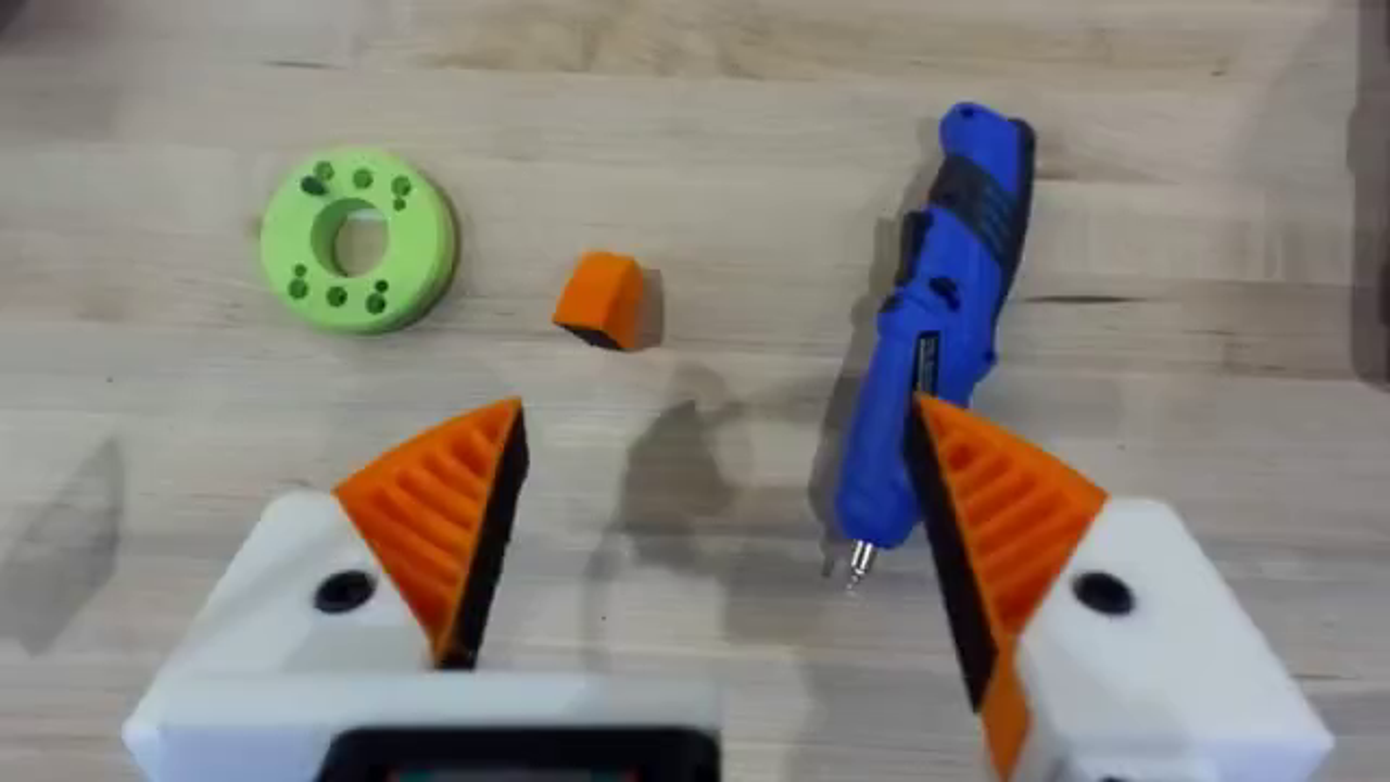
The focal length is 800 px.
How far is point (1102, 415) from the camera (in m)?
0.38
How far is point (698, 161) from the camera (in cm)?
39.3
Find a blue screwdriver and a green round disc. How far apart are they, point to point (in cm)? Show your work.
Blue screwdriver: pixel (963, 235), depth ≈ 34.9 cm
Green round disc: pixel (350, 181), depth ≈ 37.7 cm
Gap across the image ≈ 28.3 cm
Depth gap = 37.7 - 34.9 = 2.8 cm
Distance = √(gap across the image² + depth gap²) = √(28.3² + 2.8²) = 28.4 cm
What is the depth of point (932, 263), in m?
0.35
